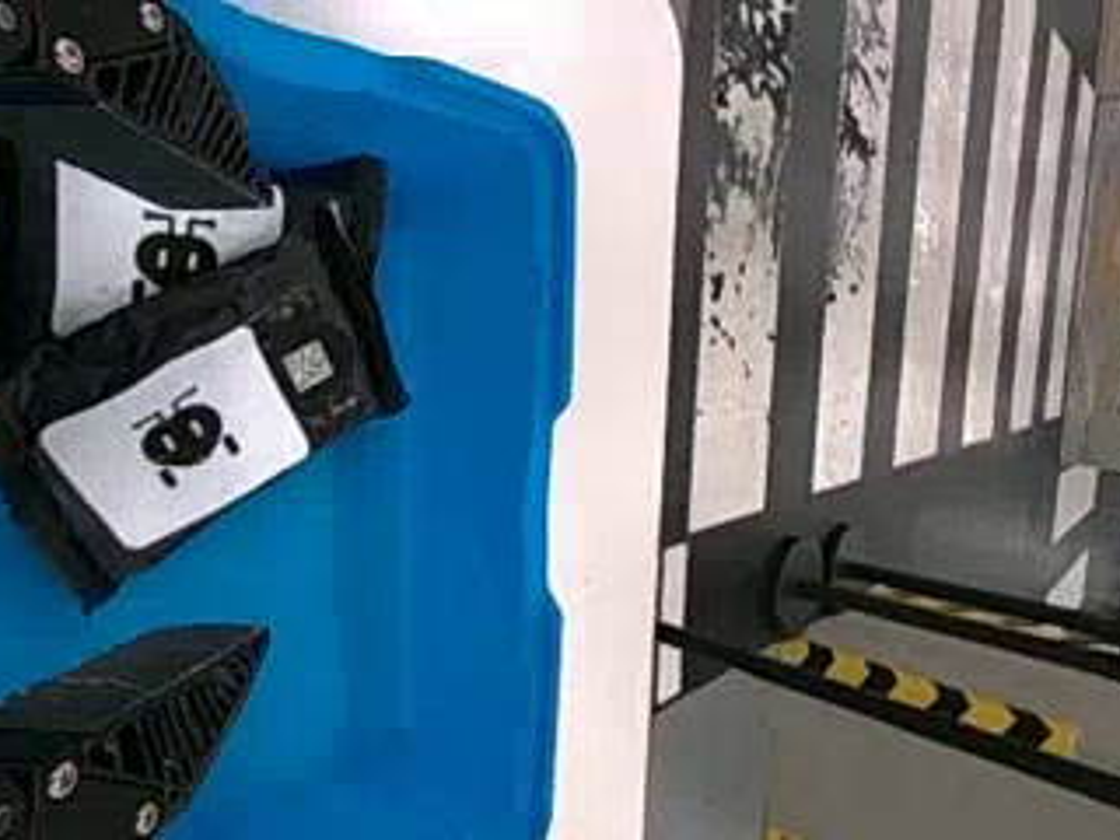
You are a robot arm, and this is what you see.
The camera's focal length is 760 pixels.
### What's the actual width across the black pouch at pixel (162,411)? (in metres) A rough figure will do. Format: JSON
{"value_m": 0.07}

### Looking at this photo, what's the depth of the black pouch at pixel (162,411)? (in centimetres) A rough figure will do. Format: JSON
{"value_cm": 23}

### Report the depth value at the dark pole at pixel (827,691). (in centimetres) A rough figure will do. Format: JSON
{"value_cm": 152}

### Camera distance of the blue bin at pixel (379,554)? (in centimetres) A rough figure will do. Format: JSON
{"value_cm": 34}

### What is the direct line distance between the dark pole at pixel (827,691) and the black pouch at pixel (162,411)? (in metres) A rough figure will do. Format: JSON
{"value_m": 1.56}

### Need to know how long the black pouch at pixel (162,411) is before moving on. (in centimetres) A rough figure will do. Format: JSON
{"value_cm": 13}

